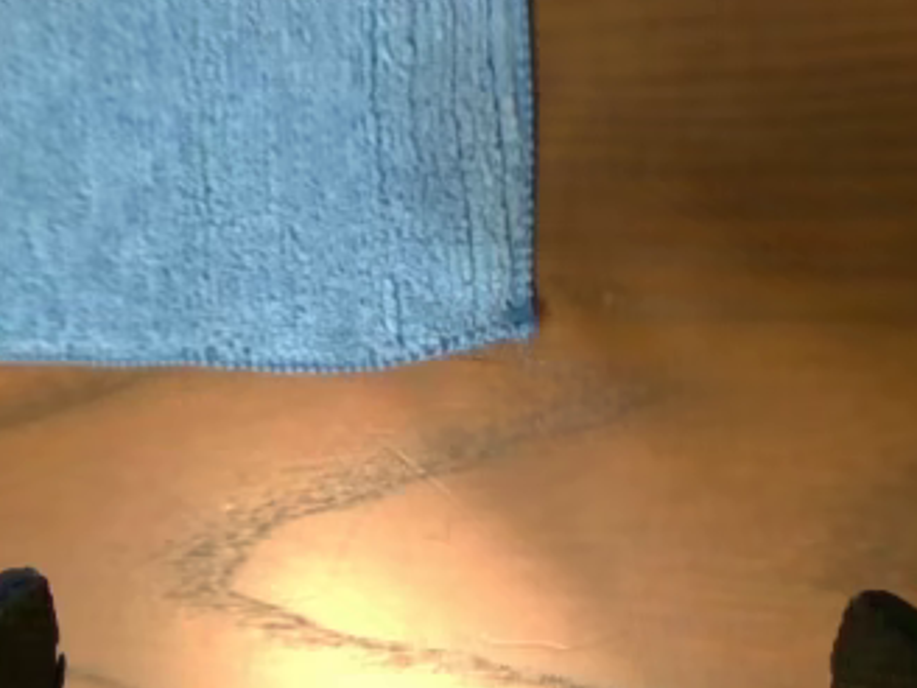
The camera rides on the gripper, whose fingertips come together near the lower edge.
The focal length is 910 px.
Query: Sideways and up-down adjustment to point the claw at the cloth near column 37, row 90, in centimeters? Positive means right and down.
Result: (-9.3, -3.4)
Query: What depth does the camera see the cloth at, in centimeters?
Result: 20.7
